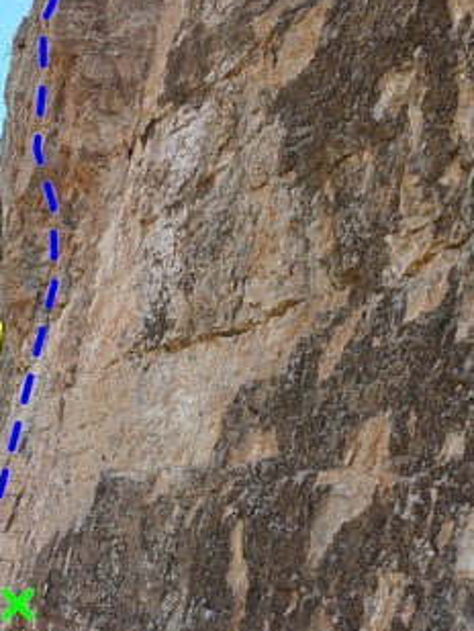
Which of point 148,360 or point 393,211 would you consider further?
point 148,360

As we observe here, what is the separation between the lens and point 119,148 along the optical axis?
884cm

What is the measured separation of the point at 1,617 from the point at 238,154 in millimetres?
4483

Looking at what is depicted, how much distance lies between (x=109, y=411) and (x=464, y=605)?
4.05m

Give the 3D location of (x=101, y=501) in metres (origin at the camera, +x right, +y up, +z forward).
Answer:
(-0.85, -1.16, 6.73)

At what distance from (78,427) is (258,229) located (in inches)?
110

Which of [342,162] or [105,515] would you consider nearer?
[342,162]

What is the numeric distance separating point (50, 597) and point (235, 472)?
2607 millimetres

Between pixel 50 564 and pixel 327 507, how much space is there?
3.63m

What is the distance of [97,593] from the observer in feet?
21.0

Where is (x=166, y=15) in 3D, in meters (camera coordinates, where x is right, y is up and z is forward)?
(-0.55, 2.33, 8.41)

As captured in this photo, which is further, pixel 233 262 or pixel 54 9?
pixel 54 9

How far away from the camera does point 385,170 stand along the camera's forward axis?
4684 millimetres

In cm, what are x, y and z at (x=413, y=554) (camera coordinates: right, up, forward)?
(60, -82, 374)

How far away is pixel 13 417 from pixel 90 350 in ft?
9.66

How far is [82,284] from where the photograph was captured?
8.95 metres

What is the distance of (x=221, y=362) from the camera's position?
5.77 m

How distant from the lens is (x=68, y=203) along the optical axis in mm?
9705

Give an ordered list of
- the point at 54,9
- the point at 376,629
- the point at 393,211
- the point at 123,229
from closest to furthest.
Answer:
the point at 376,629
the point at 393,211
the point at 123,229
the point at 54,9

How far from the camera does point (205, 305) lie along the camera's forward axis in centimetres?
609

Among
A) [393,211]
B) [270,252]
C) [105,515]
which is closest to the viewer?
[393,211]

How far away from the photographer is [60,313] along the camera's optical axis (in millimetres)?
9434

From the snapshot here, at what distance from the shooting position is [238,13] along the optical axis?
6.55m
